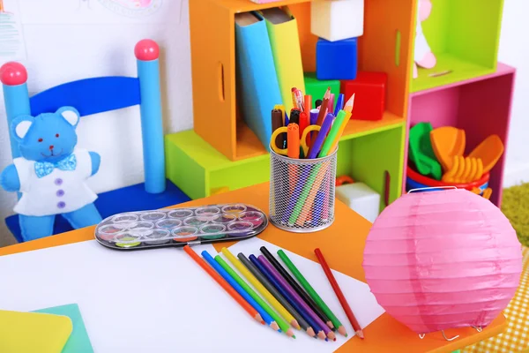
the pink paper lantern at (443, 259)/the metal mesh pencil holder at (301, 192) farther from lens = metal mesh pencil holder
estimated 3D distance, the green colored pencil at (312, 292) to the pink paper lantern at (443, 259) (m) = 0.21
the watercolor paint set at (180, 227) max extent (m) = 0.24
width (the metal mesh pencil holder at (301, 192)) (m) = 0.09
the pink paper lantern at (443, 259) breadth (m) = 0.18
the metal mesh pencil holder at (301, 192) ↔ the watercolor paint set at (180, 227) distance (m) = 0.18
